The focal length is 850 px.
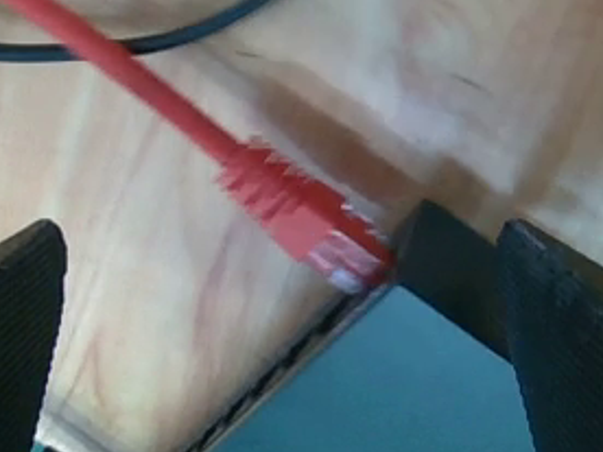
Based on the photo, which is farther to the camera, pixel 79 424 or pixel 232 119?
pixel 79 424

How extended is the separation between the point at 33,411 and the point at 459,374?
71 millimetres

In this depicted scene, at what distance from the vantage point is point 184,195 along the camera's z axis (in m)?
0.18

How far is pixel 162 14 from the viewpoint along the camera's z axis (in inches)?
6.17

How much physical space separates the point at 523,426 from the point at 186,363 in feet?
0.30

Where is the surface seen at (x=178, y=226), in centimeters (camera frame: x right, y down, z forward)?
(-2.7, 0.0, 18.9)

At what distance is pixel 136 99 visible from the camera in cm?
17.1

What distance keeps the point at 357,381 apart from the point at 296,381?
13mm

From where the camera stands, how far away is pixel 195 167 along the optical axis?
0.18 meters

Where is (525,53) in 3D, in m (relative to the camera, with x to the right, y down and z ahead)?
(0.037, -0.029, 0.138)

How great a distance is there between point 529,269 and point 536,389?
1.8 cm

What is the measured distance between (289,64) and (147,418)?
0.12 m

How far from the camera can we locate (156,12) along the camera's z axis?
157 millimetres

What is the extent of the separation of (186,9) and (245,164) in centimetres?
3.1

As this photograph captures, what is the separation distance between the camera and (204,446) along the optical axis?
0.20 m

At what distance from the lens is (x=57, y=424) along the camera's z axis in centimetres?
25.3

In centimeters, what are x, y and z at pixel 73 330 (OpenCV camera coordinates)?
(-6.0, 2.7, 22.4)

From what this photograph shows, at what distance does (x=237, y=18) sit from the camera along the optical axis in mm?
150

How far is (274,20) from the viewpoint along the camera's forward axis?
0.491 feet

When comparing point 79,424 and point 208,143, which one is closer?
point 208,143
